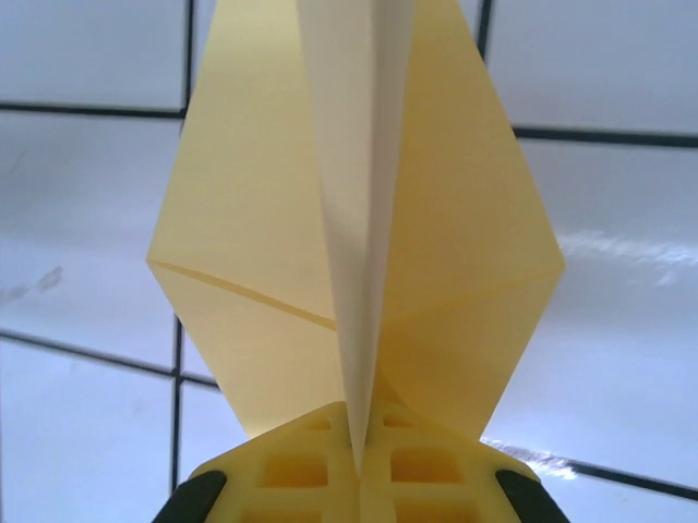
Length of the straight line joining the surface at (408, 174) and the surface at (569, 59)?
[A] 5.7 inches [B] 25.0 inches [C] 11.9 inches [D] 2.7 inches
D
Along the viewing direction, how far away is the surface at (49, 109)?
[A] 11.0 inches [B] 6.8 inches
B
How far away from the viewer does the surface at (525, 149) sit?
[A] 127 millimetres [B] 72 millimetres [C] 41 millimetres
A
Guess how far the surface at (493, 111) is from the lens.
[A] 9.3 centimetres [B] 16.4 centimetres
A
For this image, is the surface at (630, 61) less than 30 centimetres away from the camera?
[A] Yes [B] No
A
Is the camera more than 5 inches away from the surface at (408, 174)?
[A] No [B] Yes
A
